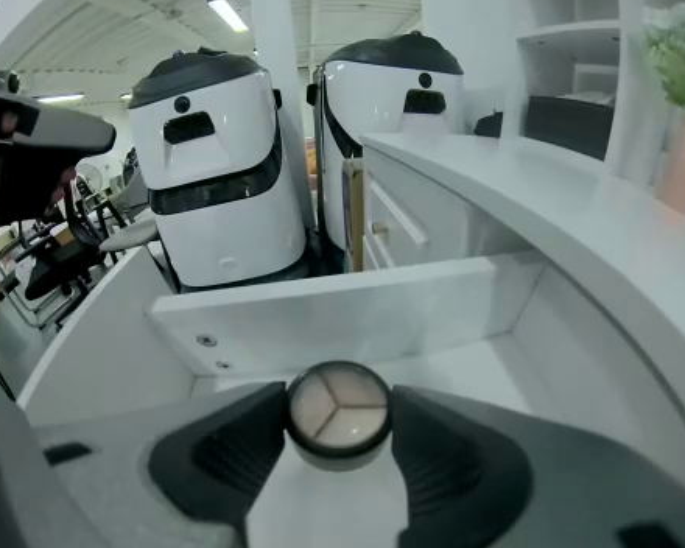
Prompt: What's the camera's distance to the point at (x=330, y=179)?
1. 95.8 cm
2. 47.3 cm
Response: 1. 95.8 cm

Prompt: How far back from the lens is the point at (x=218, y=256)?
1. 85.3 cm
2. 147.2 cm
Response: 1. 85.3 cm

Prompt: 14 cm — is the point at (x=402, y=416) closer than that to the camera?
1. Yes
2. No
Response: 1. Yes

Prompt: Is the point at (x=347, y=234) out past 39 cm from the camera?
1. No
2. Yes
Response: 2. Yes

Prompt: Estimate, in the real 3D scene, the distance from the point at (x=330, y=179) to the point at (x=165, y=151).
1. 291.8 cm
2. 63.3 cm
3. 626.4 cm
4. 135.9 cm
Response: 2. 63.3 cm

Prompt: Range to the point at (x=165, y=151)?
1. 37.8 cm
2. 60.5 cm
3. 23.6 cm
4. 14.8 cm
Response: 2. 60.5 cm

